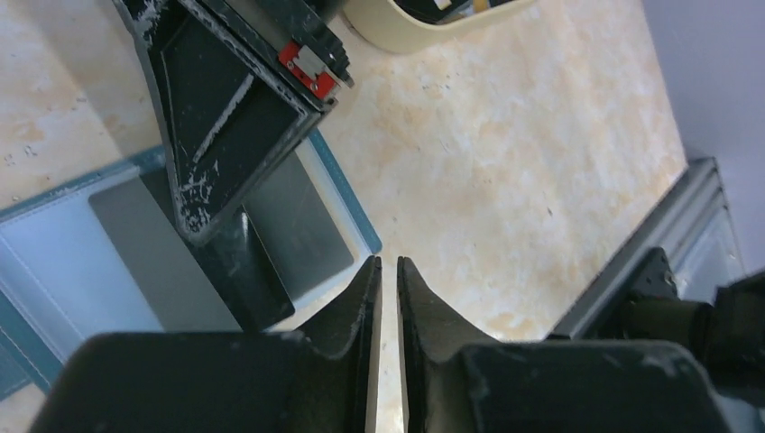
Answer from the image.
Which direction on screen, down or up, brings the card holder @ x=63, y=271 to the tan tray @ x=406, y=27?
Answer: up
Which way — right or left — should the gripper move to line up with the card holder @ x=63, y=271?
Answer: left
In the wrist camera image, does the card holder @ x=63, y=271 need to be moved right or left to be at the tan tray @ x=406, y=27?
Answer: right
